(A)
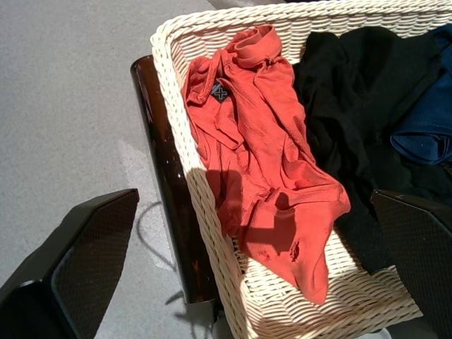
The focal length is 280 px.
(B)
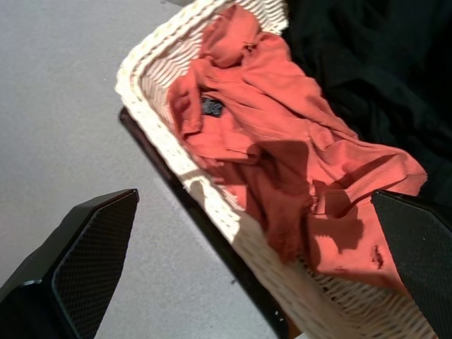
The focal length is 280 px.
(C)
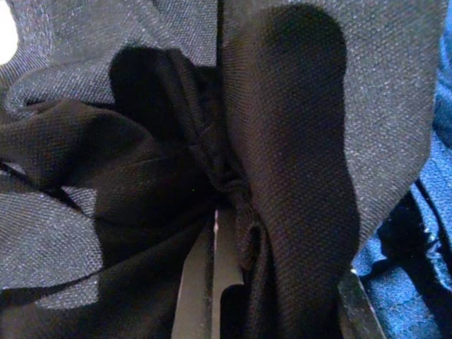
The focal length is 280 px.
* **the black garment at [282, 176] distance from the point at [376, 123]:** 2.6 cm.
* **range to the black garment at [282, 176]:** 6.6 cm.
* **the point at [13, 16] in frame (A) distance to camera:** 68.8 cm.
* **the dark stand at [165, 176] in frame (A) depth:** 29.9 cm.
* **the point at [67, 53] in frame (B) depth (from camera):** 71.8 cm.
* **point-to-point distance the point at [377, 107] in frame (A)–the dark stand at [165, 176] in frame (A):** 22.8 cm.
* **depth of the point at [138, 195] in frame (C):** 9.2 cm.
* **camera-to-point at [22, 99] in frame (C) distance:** 10.0 cm.
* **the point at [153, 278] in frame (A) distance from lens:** 61.4 cm.
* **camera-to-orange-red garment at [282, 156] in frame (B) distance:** 21.5 cm.
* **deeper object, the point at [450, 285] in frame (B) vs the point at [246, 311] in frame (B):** The point at [246, 311] in frame (B).
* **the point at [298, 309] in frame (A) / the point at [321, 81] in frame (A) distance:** 23.0 cm.
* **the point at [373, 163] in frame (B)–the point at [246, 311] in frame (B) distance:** 50.0 cm.
